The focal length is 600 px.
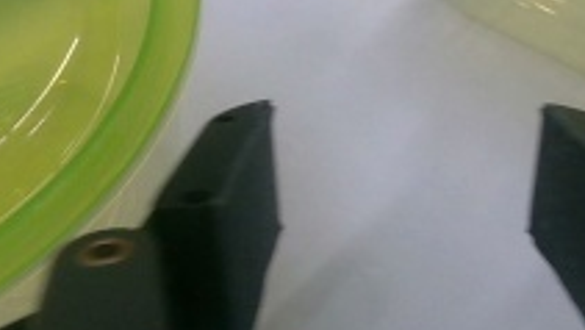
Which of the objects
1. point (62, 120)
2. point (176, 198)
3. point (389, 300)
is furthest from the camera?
point (62, 120)

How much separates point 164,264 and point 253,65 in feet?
0.33

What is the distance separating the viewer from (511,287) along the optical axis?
5.38 inches

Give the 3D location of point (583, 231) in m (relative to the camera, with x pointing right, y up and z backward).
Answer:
(0.044, -0.010, -0.087)

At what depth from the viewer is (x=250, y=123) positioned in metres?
0.10

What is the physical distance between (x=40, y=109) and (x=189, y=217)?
0.10 metres

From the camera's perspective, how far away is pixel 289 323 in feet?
0.45

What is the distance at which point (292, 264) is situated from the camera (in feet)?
0.47

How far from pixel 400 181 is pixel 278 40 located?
0.187 ft

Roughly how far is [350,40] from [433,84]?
0.03 metres

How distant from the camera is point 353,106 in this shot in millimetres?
164

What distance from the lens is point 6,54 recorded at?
0.581 feet

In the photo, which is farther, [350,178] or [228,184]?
[350,178]

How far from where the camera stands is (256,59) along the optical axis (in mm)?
174

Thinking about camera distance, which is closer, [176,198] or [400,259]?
[176,198]

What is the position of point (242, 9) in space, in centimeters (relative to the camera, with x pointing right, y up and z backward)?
(-1.4, 4.6, -18.3)

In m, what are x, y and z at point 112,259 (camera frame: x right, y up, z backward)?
(-0.022, -0.012, -0.079)

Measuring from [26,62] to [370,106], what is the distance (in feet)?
0.31

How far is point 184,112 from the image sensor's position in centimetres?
16.6

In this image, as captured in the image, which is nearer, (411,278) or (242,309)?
(242,309)

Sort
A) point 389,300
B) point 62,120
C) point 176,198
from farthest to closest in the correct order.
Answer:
point 62,120
point 389,300
point 176,198

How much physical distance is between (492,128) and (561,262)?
6.9 centimetres

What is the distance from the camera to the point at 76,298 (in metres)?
0.07
